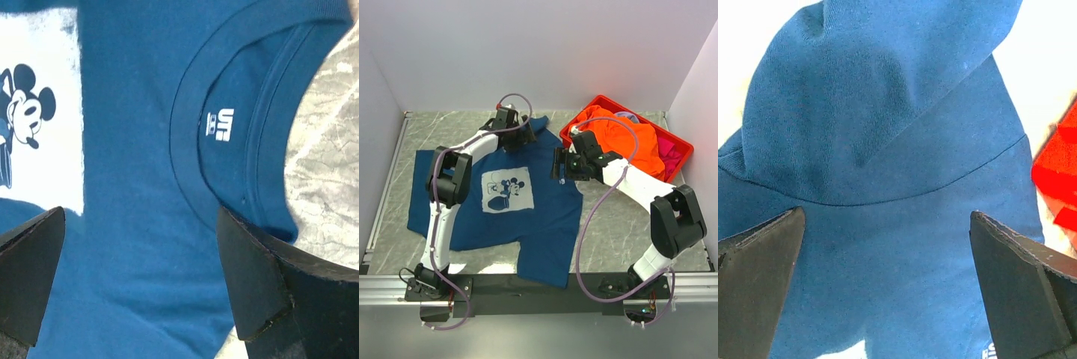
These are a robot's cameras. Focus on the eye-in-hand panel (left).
Determine the left-right offset of the collar at <185, 142> from the fingertips. Use a full sentence. -> The side offset from the fingertips to the collar at <185, 142> works out to 3.2 centimetres right.
Tell me whether the jaws would still fall short of the collar at <185, 142> once pushed 10 centimetres along their axis. Yes or no? -> No
